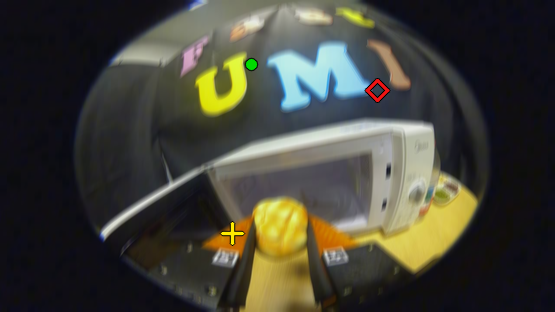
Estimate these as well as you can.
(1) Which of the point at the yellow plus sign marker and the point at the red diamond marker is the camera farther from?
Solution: point at the red diamond marker
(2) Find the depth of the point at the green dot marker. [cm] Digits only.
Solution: 46.2
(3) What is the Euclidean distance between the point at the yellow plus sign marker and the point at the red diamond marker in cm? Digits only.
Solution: 60.1
